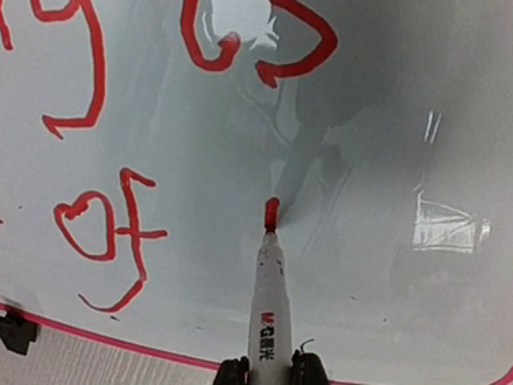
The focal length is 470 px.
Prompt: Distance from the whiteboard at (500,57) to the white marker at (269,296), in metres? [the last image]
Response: 0.09 metres.

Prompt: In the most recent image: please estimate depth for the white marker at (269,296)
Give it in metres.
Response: 0.13 metres.

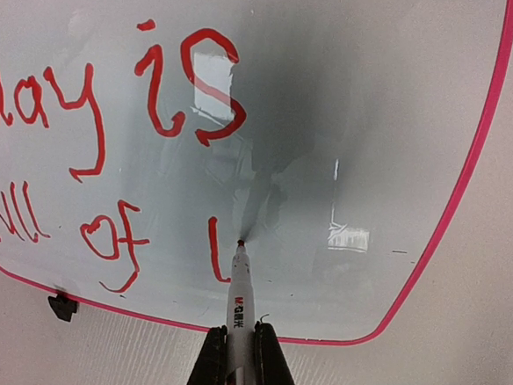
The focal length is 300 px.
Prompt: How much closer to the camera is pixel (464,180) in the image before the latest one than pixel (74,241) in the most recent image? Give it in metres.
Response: 0.04 metres.

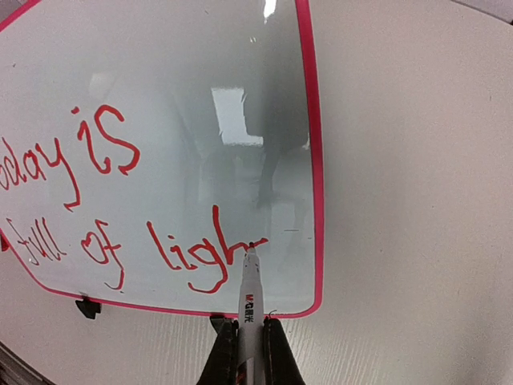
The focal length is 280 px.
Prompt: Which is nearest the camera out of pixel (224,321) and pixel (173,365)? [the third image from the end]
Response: Pixel (224,321).

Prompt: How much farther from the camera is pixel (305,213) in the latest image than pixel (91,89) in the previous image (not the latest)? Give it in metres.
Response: 0.06 metres.

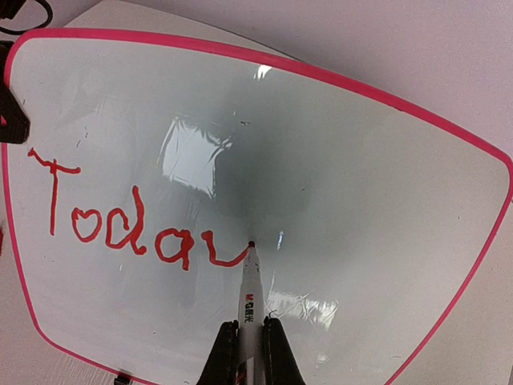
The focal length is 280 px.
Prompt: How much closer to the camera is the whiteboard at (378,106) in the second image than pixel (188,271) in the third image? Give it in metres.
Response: 0.11 metres.

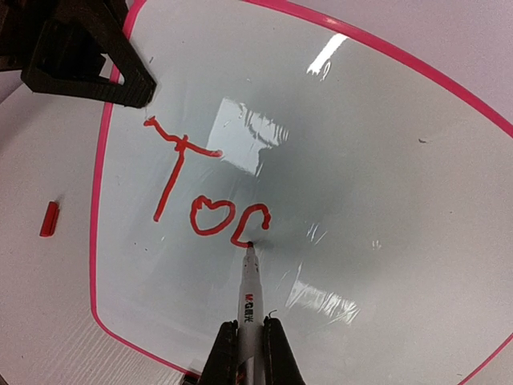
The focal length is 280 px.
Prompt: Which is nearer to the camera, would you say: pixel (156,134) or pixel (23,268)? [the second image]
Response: Pixel (156,134).

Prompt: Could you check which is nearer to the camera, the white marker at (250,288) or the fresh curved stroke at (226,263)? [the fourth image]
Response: The white marker.

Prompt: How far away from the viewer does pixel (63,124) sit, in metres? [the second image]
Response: 0.12 metres.

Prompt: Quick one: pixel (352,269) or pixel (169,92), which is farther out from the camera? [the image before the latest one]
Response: Pixel (352,269).

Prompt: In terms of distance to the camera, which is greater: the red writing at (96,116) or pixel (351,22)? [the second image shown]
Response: The red writing at (96,116).

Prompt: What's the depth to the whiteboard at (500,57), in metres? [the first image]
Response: 0.11 metres.

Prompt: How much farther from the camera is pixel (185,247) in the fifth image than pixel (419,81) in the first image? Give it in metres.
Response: 0.05 metres.

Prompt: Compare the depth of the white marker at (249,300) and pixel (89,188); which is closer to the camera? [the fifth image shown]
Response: The white marker at (249,300).

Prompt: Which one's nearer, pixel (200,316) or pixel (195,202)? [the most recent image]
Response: Pixel (195,202).

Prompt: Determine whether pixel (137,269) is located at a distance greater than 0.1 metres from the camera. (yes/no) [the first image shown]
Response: Yes.

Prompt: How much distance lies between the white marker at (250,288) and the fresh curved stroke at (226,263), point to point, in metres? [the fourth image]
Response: 0.05 metres.

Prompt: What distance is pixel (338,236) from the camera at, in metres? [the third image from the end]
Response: 0.26 metres.

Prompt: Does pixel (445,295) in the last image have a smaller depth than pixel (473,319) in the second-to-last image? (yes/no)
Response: Yes.

